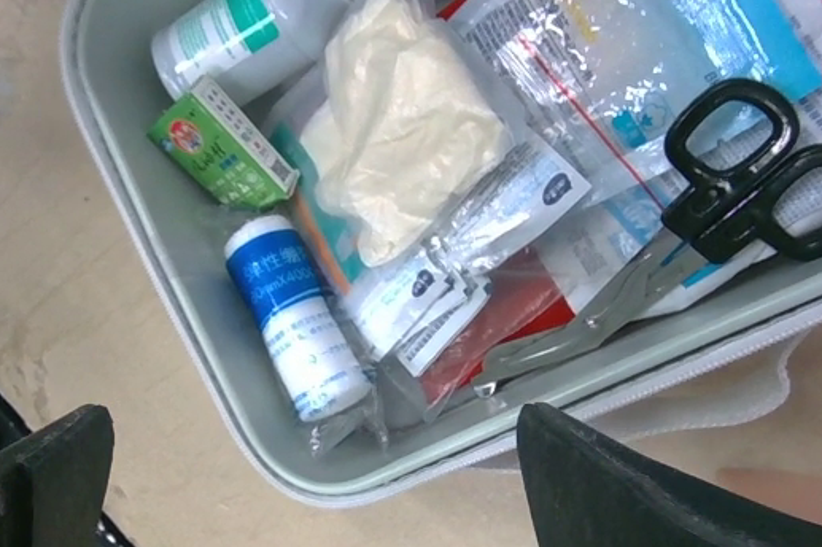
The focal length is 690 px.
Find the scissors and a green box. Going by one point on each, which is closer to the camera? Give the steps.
Scissors: pixel (717, 218), depth ≈ 21.7 cm
Green box: pixel (207, 134), depth ≈ 27.4 cm
Depths: 21.7 < 27.4
Answer: scissors
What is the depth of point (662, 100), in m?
0.220
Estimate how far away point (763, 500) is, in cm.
26.0
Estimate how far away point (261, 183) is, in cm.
28.3
